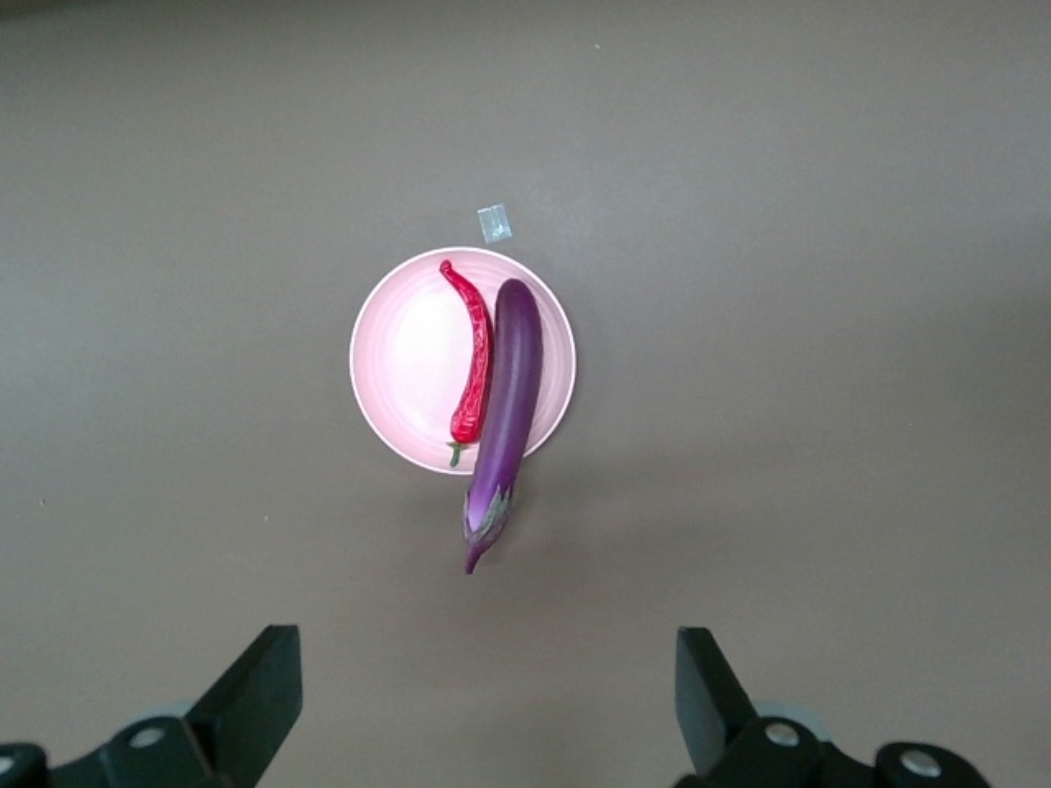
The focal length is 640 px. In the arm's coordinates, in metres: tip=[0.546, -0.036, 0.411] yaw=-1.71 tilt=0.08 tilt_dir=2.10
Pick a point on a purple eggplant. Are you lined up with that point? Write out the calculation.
Purple eggplant: at (516, 335)
Going straight down, the gripper lands at: (547, 409)
Offset right in the picture ≈ -0.023 m
Offset up in the picture ≈ 0.066 m
Picture right, in the arm's axes = (cos(yaw), sin(yaw)) = (cos(-1.71), sin(-1.71)) = (-0.139, -0.990)
Picture up, in the arm's axes = (-sin(yaw), cos(yaw)) = (0.990, -0.139)
Move = offset right * picture right + offset up * picture up = -0.023 * (-0.139, -0.990) + 0.066 * (0.990, -0.139) = (0.069, 0.014) m
Goal = tip + move = (0.546, -0.036) + (0.069, 0.014) = (0.615, -0.022) m
Length of the move = sqrt(0.069^2 + 0.014^2) = 0.070 m
Lined up (within 0.02 m)? 0.070 >= 0.02, so no
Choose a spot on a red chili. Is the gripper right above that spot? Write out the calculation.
Red chili: at (465, 426)
Going straight down, the gripper lands at: (547, 409)
Offset right in the picture ≈ -0.071 m
Offset up in the picture ≈ -0.012 m
Picture right, in the arm's axes = (cos(yaw), sin(yaw)) = (cos(-1.71), sin(-1.71)) = (-0.139, -0.990)
Picture up, in the arm's axes = (-sin(yaw), cos(yaw)) = (0.990, -0.139)
Move = offset right * picture right + offset up * picture up = -0.071 * (-0.139, -0.990) + (-0.012) * (0.990, -0.139) = (-0.002, 0.072) m
Goal = tip + move = (0.546, -0.036) + (-0.002, 0.072) = (0.544, 0.036) m
Length of the move = sqrt((-0.002)^2 + 0.072^2) = 0.072 m
Lined up (within 0.02 m)? 0.072 >= 0.02, so no
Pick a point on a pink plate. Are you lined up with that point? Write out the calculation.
Pink plate: at (411, 340)
Going straight down, the gripper lands at: (547, 409)
Offset right in the picture ≈ -0.123 m
Offset up in the picture ≈ 0.062 m
Picture right, in the arm's axes = (cos(yaw), sin(yaw)) = (cos(-1.71), sin(-1.71)) = (-0.139, -0.990)
Picture up, in the arm's axes = (-sin(yaw), cos(yaw)) = (0.990, -0.139)
Move = offset right * picture right + offset up * picture up = -0.123 * (-0.139, -0.990) + 0.062 * (0.990, -0.139) = (0.078, 0.113) m
Goal = tip + move = (0.546, -0.036) + (0.078, 0.113) = (0.624, 0.077) m
Length of the move = sqrt(0.078^2 + 0.113^2) = 0.137 m
Lined up (within 0.02 m)? 0.137 >= 0.02, so no
